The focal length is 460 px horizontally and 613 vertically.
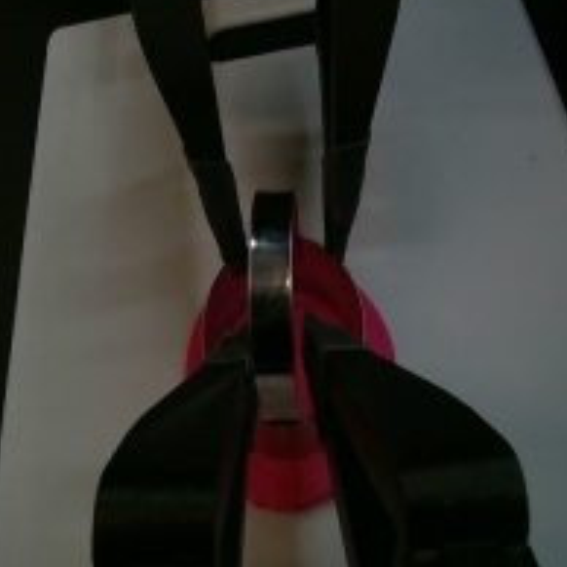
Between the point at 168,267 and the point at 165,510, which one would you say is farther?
the point at 168,267

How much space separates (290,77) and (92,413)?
163 millimetres

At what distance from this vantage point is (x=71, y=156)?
0.24 metres

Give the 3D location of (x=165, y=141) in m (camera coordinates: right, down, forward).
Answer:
(-0.062, -0.055, 0.236)

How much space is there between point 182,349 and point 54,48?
0.601ft

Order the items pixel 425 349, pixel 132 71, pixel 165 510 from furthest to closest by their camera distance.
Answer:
pixel 132 71, pixel 425 349, pixel 165 510

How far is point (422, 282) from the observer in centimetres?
19.5

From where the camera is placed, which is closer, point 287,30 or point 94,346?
point 94,346

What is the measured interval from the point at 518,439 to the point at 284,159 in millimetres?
135

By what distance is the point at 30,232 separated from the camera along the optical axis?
0.723 ft

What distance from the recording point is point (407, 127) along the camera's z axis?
0.23m

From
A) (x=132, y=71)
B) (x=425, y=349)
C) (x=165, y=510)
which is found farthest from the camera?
(x=132, y=71)

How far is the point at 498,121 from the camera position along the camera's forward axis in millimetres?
226

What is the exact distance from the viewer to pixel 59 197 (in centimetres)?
22.7

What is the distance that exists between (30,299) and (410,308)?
0.17m

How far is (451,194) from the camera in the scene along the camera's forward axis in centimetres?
21.1

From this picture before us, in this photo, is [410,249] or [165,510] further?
[410,249]

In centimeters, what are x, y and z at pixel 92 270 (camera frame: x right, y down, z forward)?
(-9.0, -0.5, 20.9)

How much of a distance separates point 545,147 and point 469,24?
0.07 metres

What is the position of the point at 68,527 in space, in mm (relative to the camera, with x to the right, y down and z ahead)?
(-80, 69, 165)

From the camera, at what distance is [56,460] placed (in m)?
0.17

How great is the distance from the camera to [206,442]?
3.14 inches

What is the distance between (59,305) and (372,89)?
0.496 feet
